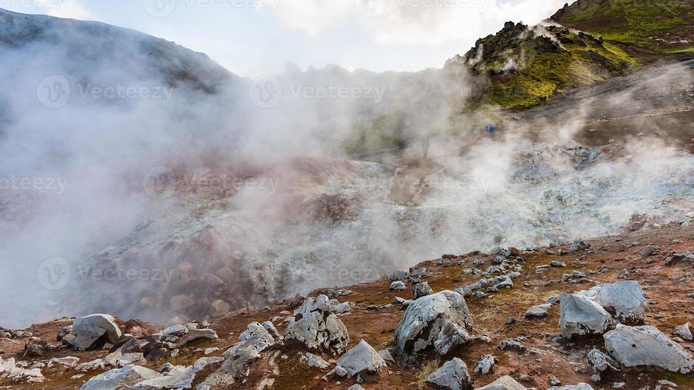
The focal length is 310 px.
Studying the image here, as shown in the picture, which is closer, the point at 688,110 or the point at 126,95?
the point at 688,110

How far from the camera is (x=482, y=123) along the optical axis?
36375 mm

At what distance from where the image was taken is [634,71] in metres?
47.6

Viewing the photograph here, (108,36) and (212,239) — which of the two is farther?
(108,36)

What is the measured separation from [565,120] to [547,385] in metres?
33.1

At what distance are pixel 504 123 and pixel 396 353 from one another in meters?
35.5

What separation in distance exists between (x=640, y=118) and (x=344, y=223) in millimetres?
24283

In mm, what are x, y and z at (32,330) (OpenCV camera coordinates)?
(-11804, 5066, 11773)

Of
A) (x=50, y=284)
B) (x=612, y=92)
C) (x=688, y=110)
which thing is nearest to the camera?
(x=50, y=284)

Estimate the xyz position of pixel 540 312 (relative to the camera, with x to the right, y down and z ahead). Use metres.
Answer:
(4.14, 2.52, 6.73)

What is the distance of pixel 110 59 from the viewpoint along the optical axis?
1756 inches

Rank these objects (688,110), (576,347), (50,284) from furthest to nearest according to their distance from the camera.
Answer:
(688,110), (50,284), (576,347)

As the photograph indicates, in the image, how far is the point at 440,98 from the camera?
5069cm

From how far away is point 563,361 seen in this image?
16.4 ft

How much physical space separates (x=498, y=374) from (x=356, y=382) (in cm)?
226

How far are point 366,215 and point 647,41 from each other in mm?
75476

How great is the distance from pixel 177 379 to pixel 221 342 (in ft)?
10.7

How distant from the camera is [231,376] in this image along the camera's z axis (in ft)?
18.0

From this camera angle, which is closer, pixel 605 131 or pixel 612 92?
pixel 605 131

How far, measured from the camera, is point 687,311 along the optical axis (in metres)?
5.74

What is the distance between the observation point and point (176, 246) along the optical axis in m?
19.5

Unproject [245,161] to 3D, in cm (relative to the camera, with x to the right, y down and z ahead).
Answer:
(-933, -309, 2886)

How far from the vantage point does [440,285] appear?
11367 mm
